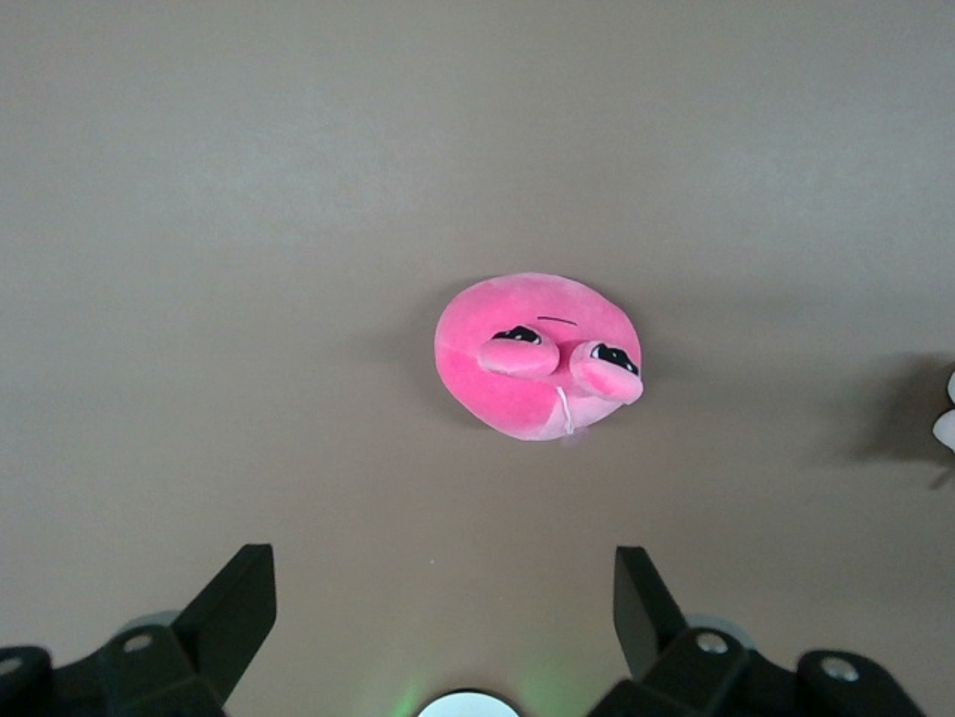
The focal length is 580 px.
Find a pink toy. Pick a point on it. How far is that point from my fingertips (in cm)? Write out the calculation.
Where the fingertips would meet: pixel (445, 583), depth ~ 16.4 cm
Pink toy: pixel (534, 351), depth ~ 42.9 cm
Ahead = object depth - fingertip depth = 42.9 - 16.4 = 26.5 cm
Right of the fingertips ~ 4.9 cm
Down from the fingertips ~ -7.2 cm
Straight-line distance = sqrt(ahead**2 + right**2 + down**2) = sqrt(26.5**2 + 4.9**2 + (-7.2)**2) = 27.9 cm
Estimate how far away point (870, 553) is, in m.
0.638
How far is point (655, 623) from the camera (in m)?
0.115
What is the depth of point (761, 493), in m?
0.626
